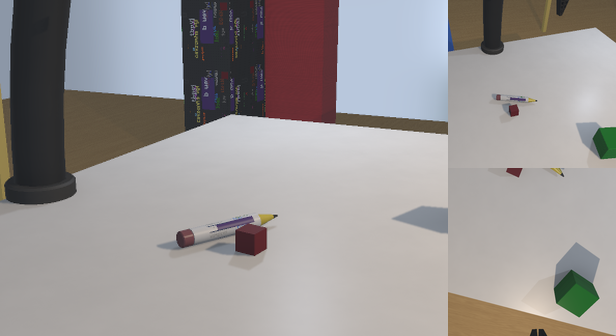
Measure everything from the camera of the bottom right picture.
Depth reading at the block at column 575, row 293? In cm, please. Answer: 43.3
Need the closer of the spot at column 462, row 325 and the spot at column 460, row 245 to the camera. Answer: spot at column 460, row 245
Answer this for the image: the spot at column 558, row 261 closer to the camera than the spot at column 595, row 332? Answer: Yes.
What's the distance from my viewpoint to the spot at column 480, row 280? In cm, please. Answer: 48.2
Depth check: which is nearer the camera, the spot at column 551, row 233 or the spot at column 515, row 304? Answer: spot at column 551, row 233
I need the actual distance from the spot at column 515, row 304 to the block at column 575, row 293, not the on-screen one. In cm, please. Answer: 15.1
